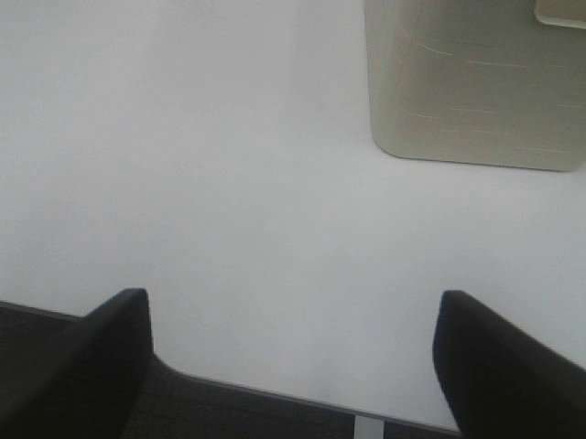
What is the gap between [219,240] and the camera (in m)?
0.415

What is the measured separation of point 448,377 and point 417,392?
27.2cm

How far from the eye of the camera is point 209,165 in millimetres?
455

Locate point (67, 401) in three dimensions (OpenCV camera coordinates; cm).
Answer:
(-3.8, 3.4, 7.8)

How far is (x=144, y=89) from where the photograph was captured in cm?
50.0

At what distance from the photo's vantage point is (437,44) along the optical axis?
0.340 meters

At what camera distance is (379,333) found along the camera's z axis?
1.247 feet

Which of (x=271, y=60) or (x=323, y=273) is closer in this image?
(x=323, y=273)

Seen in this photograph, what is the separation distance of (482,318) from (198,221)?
0.347 metres

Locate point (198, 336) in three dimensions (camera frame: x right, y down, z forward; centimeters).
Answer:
(-7.6, 10.6, 36.7)

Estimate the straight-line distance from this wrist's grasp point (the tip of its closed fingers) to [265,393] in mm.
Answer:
259

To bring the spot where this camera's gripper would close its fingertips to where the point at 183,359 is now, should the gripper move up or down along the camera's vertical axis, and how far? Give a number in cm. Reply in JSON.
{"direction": "down", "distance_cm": 9.0}

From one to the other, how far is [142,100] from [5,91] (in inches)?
5.51

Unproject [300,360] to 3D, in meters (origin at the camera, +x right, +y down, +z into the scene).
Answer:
(0.006, 0.124, 0.363)

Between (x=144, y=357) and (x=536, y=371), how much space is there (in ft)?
0.285

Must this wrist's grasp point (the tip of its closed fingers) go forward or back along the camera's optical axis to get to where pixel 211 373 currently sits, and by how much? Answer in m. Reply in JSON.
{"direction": "forward", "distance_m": 0.232}

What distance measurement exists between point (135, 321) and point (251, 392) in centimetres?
27.1

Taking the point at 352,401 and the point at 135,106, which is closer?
the point at 352,401

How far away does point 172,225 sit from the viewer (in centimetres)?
42.0

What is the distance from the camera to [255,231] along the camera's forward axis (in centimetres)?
42.2

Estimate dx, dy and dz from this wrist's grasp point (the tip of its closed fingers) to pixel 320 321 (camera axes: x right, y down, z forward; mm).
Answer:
(22, 67, 261)

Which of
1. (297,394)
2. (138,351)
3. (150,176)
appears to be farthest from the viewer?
(150,176)

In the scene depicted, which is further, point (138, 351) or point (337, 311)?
point (337, 311)

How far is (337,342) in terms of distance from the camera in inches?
14.71

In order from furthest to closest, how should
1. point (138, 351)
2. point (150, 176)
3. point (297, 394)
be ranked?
point (150, 176) → point (297, 394) → point (138, 351)

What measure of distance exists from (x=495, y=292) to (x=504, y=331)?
1.130 ft

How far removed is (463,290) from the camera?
0.407 meters
